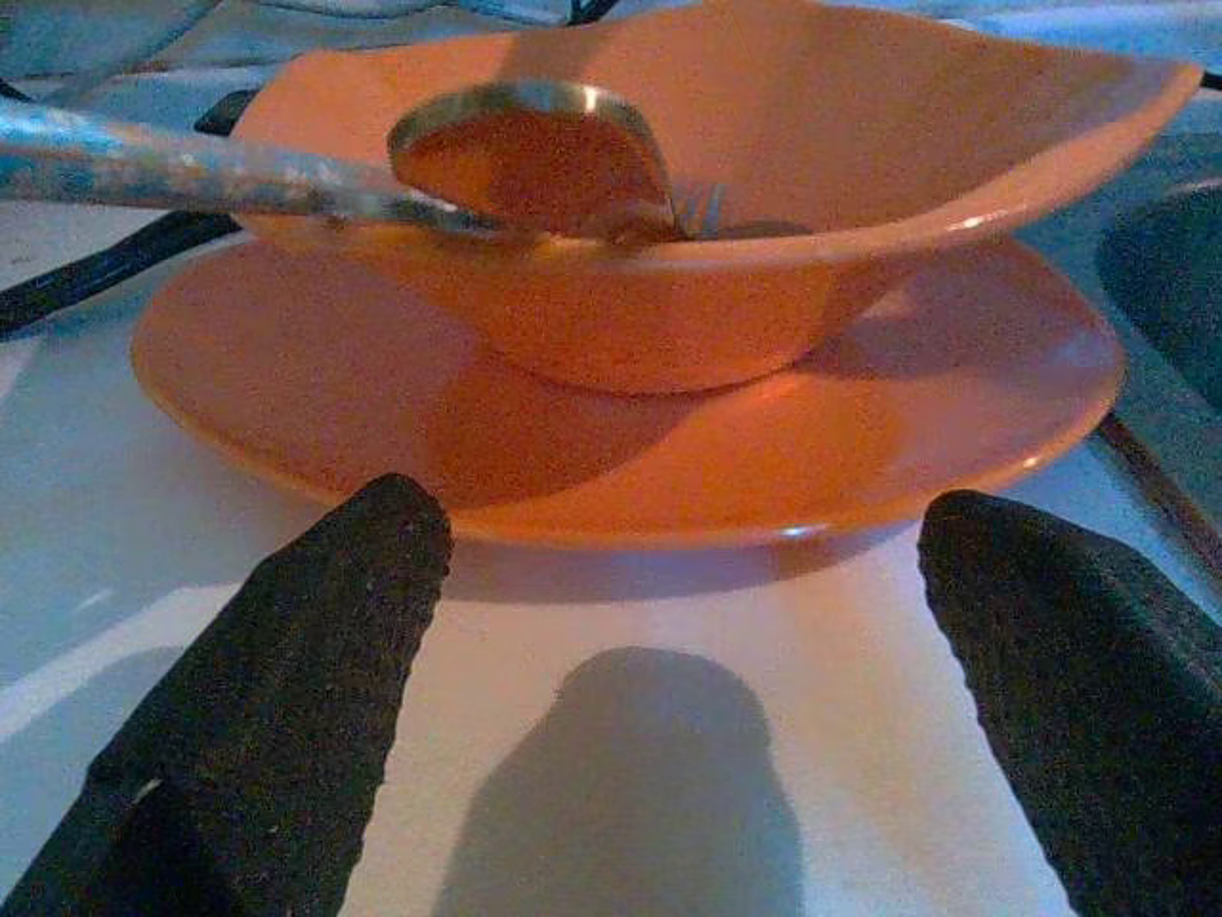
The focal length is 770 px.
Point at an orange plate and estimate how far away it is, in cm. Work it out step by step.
Position in the image: (629, 440)
Edges: (152, 398), (1116, 391)
Apparent size = √((1116 − 152)² + (398 − 391)²) = 964 px
Actual size ≈ 19.3 cm
Depth = focal length × actual size / apparent size = 770 × 19.3 / 964 = 15.4 cm
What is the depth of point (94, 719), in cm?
12.5
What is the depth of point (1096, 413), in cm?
14.0
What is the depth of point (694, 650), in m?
0.128
